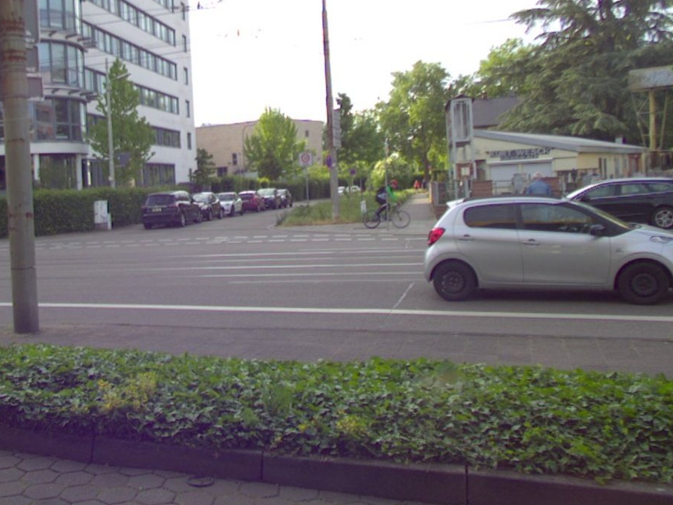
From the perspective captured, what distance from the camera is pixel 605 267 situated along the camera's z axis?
1100cm

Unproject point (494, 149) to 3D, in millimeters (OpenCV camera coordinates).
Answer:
(8718, -5786, 45460)

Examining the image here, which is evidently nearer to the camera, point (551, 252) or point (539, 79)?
point (551, 252)

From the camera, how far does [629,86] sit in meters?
72.3

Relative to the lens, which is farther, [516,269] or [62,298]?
[62,298]

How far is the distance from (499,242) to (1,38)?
23.6 feet

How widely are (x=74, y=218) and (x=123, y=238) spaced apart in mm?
3633

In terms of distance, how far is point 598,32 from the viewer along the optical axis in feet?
257

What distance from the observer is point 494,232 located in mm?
11119

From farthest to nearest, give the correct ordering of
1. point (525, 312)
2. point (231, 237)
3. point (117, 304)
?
1. point (231, 237)
2. point (117, 304)
3. point (525, 312)

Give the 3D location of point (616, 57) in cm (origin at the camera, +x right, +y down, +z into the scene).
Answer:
(2554, -1795, 7666)

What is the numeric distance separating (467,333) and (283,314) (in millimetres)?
2985

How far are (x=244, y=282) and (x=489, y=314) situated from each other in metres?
4.98

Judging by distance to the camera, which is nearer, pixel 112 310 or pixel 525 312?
pixel 525 312

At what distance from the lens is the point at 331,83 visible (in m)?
30.8

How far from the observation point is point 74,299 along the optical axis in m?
12.3

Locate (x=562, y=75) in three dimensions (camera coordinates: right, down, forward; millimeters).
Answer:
(20831, -16486, 76567)

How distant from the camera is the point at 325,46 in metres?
30.6

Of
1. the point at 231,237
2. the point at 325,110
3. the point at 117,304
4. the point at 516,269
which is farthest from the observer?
the point at 325,110

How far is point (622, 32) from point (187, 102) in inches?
1691

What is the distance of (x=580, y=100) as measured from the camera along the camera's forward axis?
73861mm

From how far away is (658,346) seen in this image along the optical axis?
25.8 feet

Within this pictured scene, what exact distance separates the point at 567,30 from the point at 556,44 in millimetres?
5020
